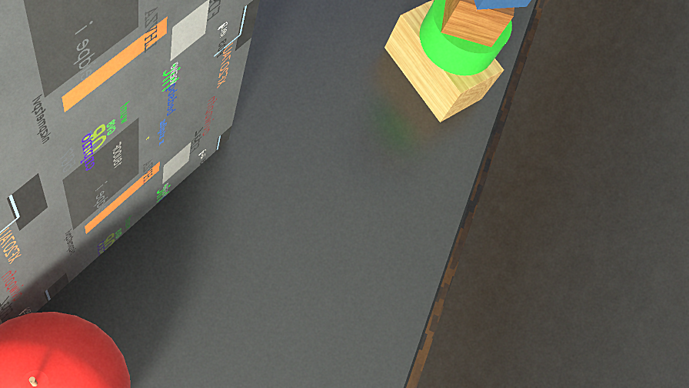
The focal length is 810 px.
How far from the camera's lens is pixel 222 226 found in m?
0.494

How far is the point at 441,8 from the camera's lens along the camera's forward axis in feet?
1.675

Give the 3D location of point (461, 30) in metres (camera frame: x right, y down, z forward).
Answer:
(0.072, -0.100, 0.498)

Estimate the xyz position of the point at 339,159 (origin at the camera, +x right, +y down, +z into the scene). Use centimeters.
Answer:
(-0.3, -2.2, 53.0)

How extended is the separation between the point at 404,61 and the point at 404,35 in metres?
0.021

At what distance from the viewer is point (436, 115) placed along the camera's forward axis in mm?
558

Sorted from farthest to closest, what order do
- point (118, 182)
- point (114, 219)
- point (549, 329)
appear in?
point (549, 329), point (114, 219), point (118, 182)

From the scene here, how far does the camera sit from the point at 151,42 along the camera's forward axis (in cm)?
31.9

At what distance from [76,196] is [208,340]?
0.133 metres

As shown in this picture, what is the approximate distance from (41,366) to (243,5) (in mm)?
188

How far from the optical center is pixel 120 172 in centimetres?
39.7

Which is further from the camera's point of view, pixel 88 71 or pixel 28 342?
pixel 28 342

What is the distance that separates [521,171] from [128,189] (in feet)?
2.727

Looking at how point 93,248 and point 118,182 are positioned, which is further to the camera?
point 93,248

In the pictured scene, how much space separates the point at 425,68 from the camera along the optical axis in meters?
0.542

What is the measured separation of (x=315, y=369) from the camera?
0.473 m

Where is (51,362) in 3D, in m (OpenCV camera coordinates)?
(-0.134, 0.077, 0.370)

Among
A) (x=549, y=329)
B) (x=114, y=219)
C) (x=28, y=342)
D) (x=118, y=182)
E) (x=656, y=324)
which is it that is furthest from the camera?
(x=549, y=329)

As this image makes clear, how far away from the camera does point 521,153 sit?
1.216 metres

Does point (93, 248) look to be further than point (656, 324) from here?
No

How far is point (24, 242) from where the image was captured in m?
0.361

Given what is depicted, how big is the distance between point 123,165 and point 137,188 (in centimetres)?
4.6

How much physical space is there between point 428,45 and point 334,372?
214mm
